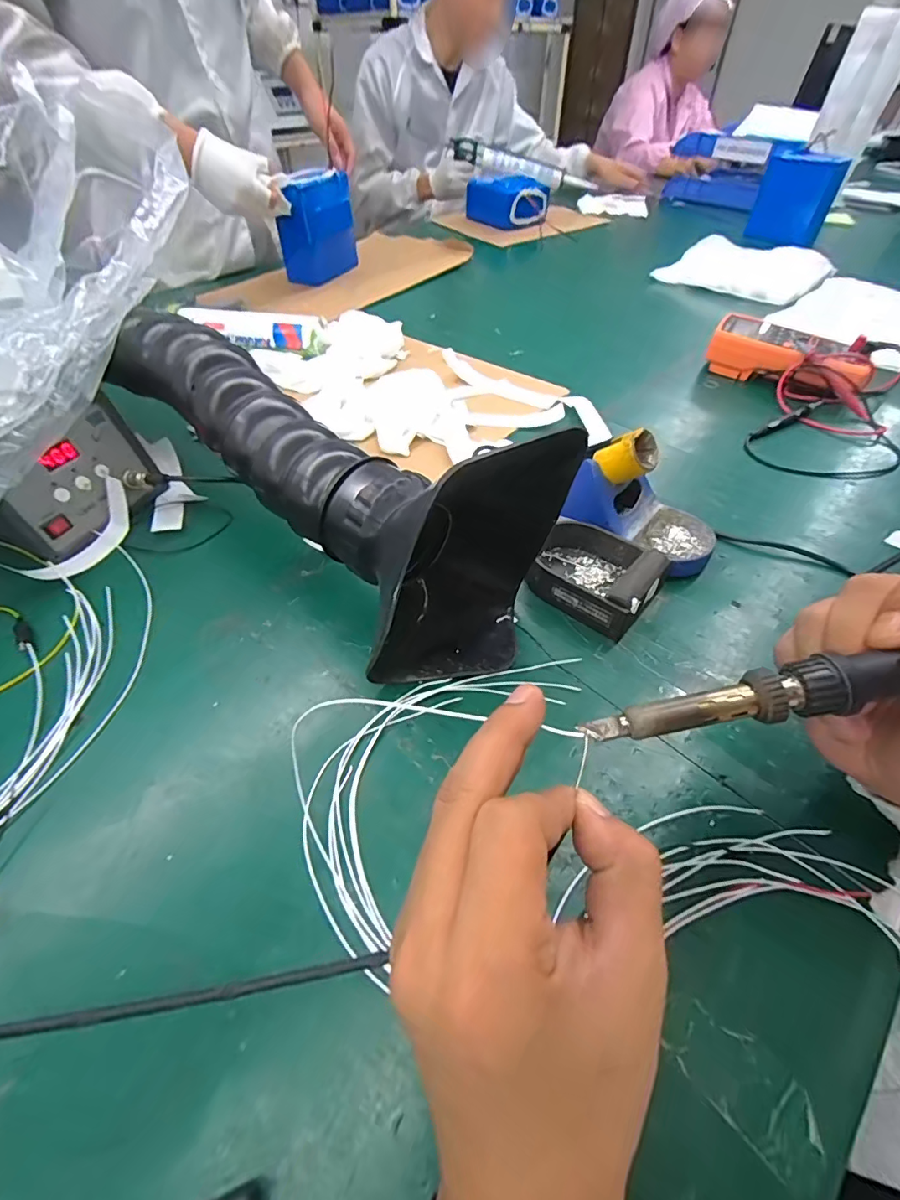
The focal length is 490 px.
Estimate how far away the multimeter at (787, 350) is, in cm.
62.8
